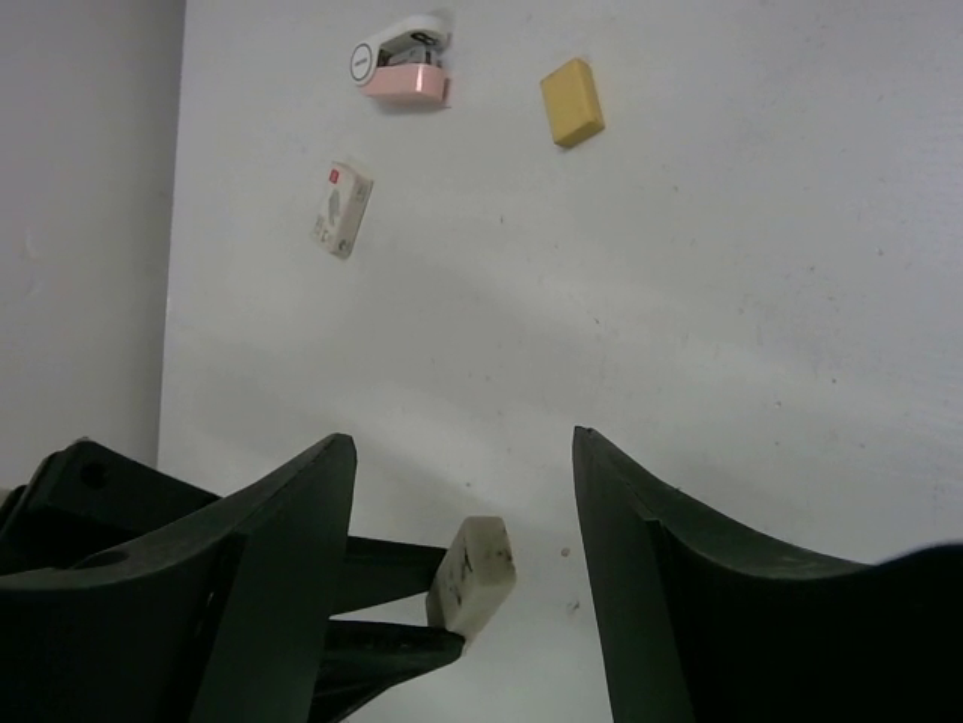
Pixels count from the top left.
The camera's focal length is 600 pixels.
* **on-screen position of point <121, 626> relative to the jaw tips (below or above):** below
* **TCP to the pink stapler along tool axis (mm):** 260
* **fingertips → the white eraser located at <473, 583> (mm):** 40
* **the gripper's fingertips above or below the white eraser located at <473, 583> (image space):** above
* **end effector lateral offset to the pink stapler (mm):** 43 to the left
